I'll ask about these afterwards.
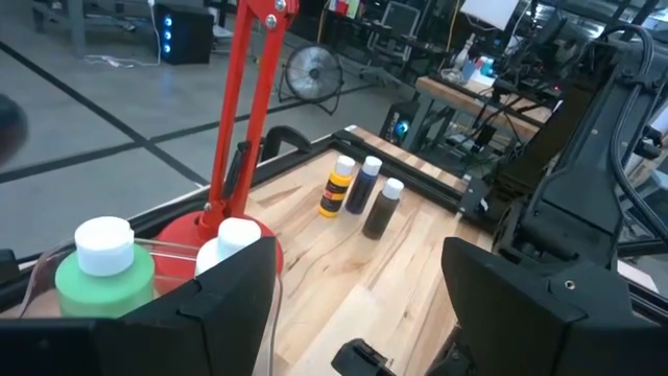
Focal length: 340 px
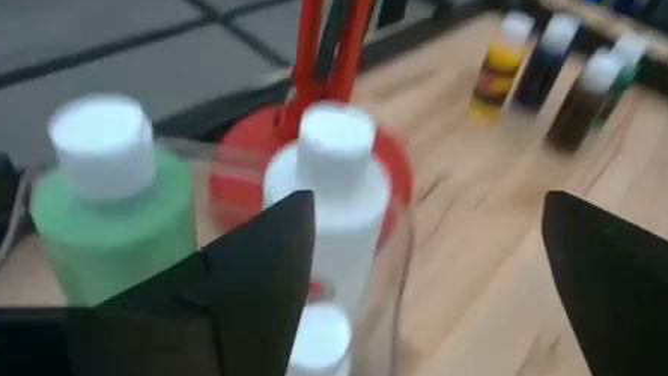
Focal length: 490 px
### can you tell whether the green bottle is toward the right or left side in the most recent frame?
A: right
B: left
B

